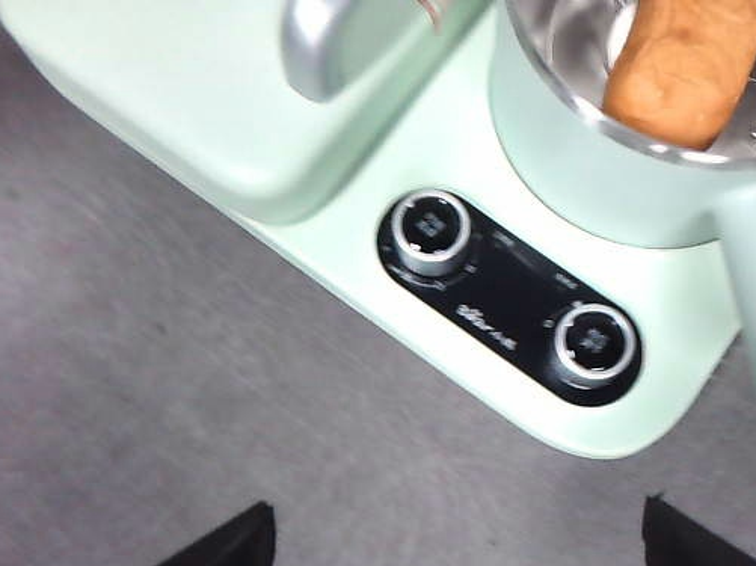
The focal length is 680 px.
[request] how far do the fingers have to go forward to get to the orange-brown potato at (685, 65)
In inches, please. No need to be exact. Format: JSON
[reply] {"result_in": 6}
[request] The orange-brown potato at (685, 65) is the target. How far do I shift sideways and vertically to align? In inches, please. No need to be exact. Format: JSON Positive means right and up.
[reply] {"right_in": 3, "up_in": 3}
